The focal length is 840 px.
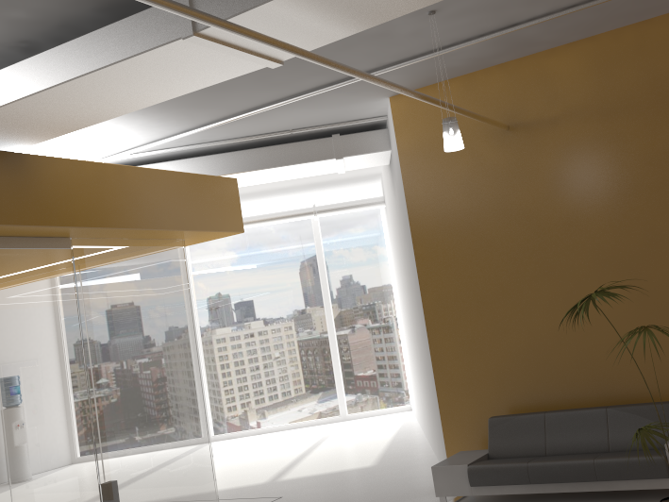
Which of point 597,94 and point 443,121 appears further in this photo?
point 597,94

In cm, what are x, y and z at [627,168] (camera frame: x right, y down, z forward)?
(297, -84, 835)

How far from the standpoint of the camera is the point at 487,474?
800cm

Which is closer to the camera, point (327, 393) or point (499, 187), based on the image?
point (499, 187)

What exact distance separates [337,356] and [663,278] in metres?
10.1

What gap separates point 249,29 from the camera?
5127mm

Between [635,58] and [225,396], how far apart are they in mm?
11808

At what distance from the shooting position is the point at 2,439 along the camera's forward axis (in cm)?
783

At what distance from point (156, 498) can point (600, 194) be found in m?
5.76

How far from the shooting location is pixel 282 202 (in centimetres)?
1638

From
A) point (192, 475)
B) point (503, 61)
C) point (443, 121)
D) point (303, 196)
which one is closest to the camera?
point (443, 121)

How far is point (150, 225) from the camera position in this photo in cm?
920

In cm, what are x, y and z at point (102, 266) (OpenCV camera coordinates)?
(-251, 17, 918)

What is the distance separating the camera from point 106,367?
898 cm

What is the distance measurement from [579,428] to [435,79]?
406 centimetres

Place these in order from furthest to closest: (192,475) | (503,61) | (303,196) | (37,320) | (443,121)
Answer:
(303,196) > (192,475) > (503,61) > (37,320) > (443,121)

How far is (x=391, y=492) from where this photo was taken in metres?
9.54

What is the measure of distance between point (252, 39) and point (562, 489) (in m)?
5.03

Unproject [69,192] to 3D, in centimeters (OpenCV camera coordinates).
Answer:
(-260, -58, 833)

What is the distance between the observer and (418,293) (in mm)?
9937

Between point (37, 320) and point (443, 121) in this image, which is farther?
point (37, 320)

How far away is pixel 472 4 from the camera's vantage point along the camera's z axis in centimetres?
715

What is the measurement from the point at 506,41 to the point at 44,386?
5690 millimetres
